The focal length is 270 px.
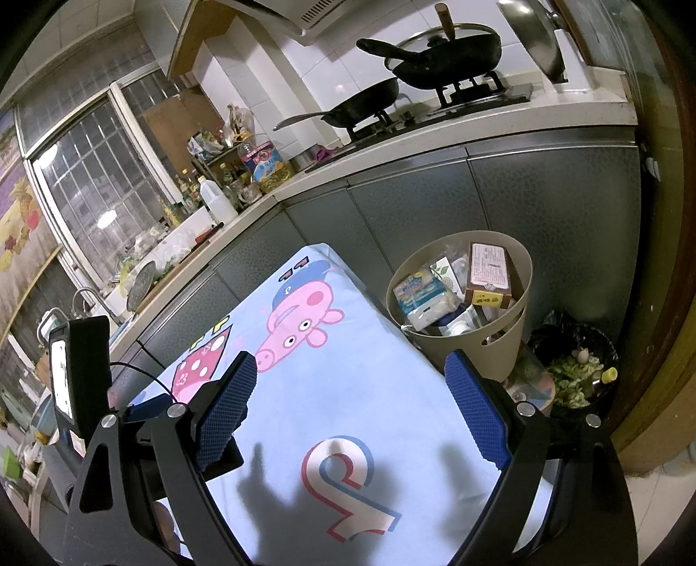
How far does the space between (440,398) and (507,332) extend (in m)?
0.15

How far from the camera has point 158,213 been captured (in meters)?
1.27

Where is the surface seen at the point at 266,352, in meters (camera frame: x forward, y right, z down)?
(0.384, -0.127, 0.102)

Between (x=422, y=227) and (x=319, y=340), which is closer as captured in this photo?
(x=319, y=340)

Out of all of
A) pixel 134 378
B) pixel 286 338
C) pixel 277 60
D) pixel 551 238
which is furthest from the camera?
pixel 277 60

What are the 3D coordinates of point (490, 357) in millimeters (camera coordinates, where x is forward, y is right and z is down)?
(309, 184, 96)

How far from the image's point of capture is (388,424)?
21.3cm

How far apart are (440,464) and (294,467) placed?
144mm

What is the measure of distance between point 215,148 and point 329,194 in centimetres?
80.5

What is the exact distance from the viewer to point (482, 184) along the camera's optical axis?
48.1cm

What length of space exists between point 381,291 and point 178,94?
1.74m

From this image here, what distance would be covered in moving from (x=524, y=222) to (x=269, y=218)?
87.6cm

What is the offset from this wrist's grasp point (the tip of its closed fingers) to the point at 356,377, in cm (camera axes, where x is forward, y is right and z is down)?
(14.0, 0.5, 6.0)

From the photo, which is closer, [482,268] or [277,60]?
[482,268]

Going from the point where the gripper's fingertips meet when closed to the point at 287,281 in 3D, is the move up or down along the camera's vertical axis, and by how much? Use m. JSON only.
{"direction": "up", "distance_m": 0.042}

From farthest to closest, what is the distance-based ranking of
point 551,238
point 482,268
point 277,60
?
point 277,60
point 551,238
point 482,268

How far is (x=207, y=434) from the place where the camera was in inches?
2.80

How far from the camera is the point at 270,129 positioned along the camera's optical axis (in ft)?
3.91

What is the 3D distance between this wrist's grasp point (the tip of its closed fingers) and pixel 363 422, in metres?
0.14

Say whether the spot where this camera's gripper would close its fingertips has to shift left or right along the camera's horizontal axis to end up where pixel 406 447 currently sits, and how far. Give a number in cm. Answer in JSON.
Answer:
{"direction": "right", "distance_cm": 4.5}

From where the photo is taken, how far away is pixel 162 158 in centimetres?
114.3

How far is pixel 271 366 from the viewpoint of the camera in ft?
1.16

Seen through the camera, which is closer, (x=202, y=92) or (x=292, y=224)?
(x=292, y=224)

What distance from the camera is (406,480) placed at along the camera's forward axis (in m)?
0.17

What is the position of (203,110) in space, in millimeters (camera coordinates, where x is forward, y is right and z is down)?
(1232, -925, -1092)

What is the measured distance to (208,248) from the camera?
2.785 feet

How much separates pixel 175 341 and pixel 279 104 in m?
1.24
